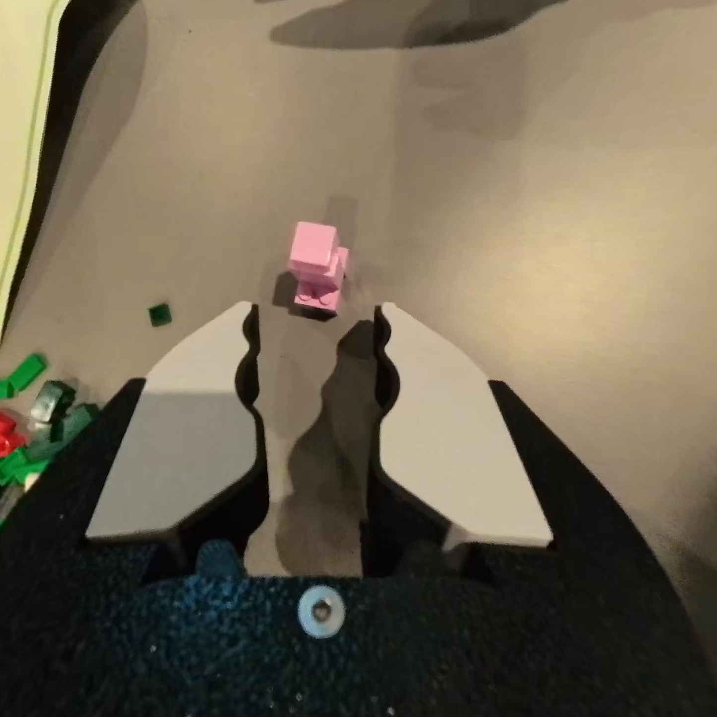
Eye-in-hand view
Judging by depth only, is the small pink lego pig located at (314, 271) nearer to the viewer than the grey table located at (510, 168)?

yes

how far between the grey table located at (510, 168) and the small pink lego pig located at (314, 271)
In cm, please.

9.3 cm

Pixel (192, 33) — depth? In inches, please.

6.6 in

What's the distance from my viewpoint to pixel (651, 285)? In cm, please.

15.7 cm

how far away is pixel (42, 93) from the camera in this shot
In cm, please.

14.5 cm

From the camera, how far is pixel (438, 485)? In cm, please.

7.3 cm

